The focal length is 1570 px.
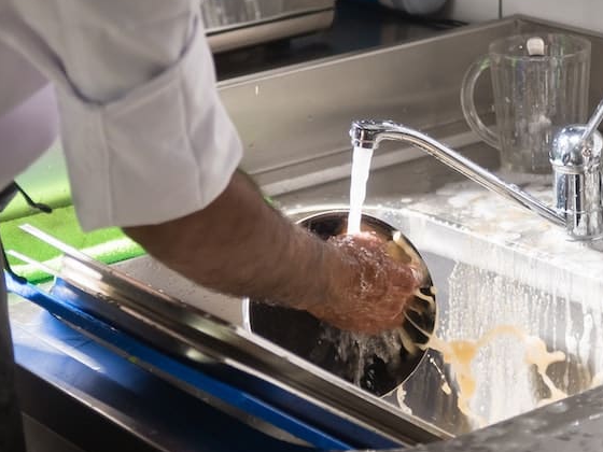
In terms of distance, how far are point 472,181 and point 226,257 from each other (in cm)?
57

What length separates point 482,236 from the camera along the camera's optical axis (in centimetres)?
133

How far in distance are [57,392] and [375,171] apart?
54cm

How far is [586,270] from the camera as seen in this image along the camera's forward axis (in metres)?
1.23

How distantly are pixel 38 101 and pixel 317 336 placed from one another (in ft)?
1.32

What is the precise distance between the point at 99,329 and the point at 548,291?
0.37m

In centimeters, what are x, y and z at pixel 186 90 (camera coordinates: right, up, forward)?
(-6, 7, 84)

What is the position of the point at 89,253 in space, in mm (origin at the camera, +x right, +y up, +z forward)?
(-173, -22, 1286)

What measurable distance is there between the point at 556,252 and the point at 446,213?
139 millimetres

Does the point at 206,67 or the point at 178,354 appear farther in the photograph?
the point at 178,354

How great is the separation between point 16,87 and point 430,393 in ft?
1.85

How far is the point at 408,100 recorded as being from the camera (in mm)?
1612

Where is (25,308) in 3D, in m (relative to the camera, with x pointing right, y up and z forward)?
(-0.21, -0.06, 1.20)

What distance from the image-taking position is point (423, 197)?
1429mm

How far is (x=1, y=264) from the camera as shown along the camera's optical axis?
987 mm

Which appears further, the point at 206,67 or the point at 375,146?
the point at 375,146

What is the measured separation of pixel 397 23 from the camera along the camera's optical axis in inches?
67.6

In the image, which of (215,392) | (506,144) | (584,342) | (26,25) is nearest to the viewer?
(26,25)

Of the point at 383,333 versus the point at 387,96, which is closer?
the point at 383,333

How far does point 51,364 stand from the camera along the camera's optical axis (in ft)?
3.55

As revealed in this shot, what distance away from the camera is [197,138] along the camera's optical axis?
857mm

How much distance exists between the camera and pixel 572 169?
129cm

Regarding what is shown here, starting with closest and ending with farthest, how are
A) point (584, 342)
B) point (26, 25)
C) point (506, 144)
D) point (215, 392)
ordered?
point (26, 25) < point (215, 392) < point (584, 342) < point (506, 144)
